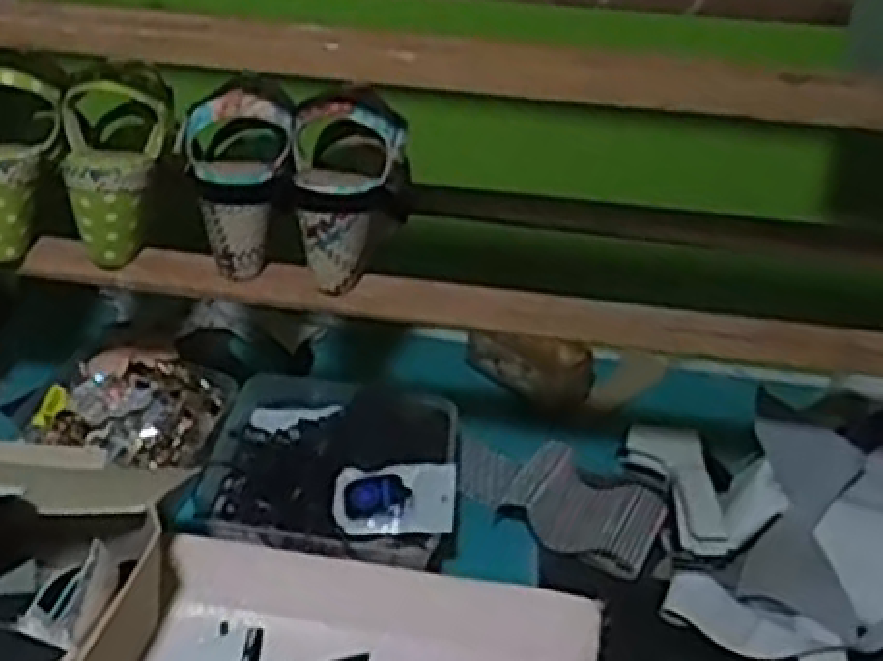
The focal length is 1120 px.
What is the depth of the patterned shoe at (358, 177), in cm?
81.7
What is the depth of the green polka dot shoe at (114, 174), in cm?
83.4
